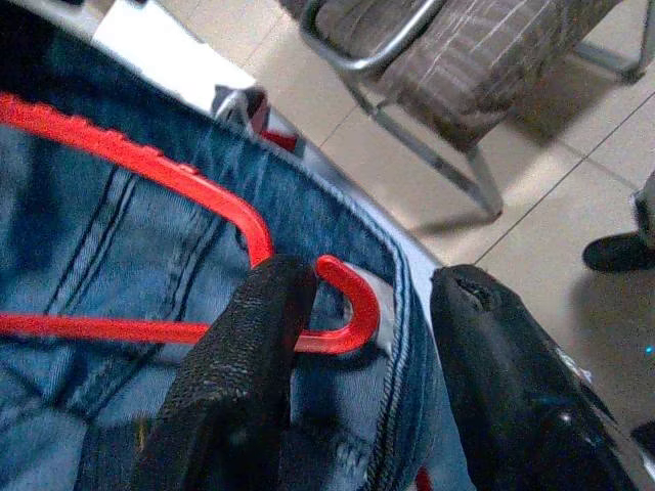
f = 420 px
### Could you figure out which of the spot at (81,132) and the spot at (100,376) is farther away?
(1) the spot at (100,376) (2) the spot at (81,132)
1

### Now find how far the spot at (546,340) is from the spot at (428,47).
(1) 608 mm (2) 2685 mm (3) 1278 mm
1

### What is the distance between the camera and the spot at (336,126)?
(1) 1106 mm (2) 524 mm
1

### How far is the spot at (428,47) from where the picture was taken?
(1) 1021 mm (2) 587 mm
2

### Let me know the depth of the spot at (546,340).
(1) 34 mm (2) 70 mm
2

### What's the length of the vector from the spot at (81,132) to the spot at (100,376)?
(1) 93 mm (2) 139 mm
1

